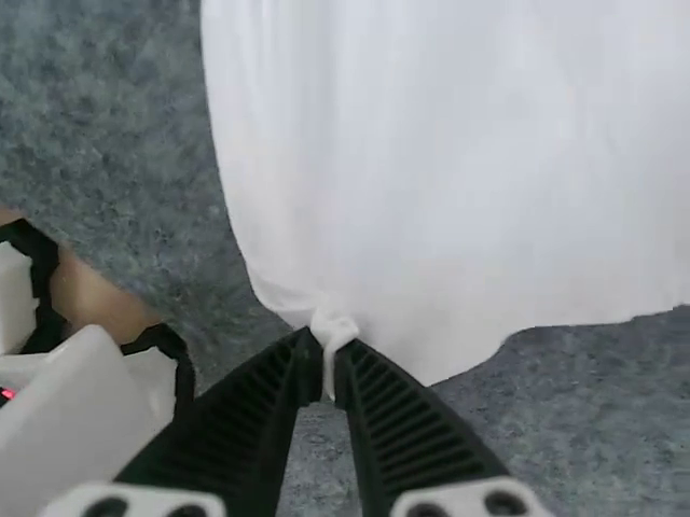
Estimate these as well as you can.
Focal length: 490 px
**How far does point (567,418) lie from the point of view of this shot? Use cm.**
I'd estimate 16.8 centimeters.

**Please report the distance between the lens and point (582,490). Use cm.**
About 18.3 centimeters from the camera.

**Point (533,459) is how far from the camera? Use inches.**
7.0 inches or so.

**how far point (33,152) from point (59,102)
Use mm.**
18 millimeters

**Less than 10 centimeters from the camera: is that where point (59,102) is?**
no

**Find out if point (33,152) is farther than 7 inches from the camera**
no

